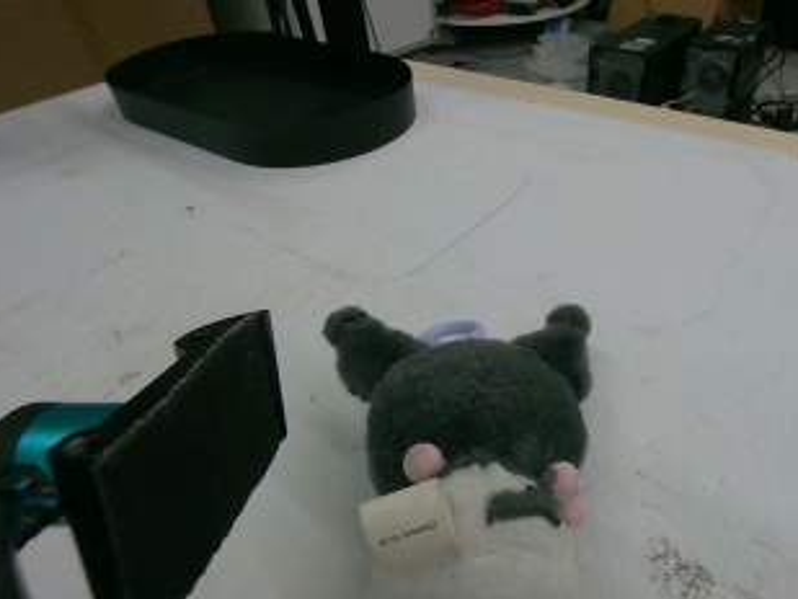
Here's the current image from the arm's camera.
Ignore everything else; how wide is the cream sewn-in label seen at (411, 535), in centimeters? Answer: Side to side, the width of the cream sewn-in label seen at (411, 535) is about 2 centimeters.
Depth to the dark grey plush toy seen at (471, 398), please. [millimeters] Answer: In camera coordinates, the dark grey plush toy seen at (471, 398) has a depth of 147 millimeters.
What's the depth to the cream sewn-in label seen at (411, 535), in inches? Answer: The range from the camera to the cream sewn-in label seen at (411, 535) is 5 inches.
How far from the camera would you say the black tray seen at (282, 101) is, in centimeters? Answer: Seen from the camera, the black tray seen at (282, 101) lies at a depth of 47 centimeters.
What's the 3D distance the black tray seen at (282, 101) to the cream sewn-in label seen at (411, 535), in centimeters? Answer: Between the black tray seen at (282, 101) and the cream sewn-in label seen at (411, 535), the distance is 44 centimeters.
